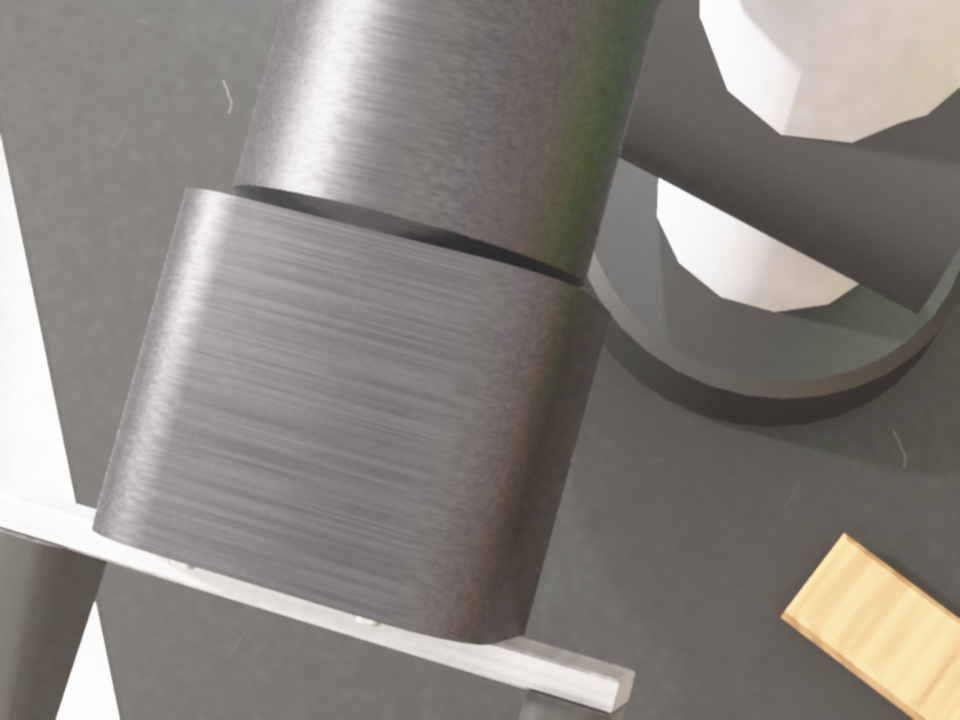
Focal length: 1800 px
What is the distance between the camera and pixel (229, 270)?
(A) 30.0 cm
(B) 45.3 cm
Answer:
A
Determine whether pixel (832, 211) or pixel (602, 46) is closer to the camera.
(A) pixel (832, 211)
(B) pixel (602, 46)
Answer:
B
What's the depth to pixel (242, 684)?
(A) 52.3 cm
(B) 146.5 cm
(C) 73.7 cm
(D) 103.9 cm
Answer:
A
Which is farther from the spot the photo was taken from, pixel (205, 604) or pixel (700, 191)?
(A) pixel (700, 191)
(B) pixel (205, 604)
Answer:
B
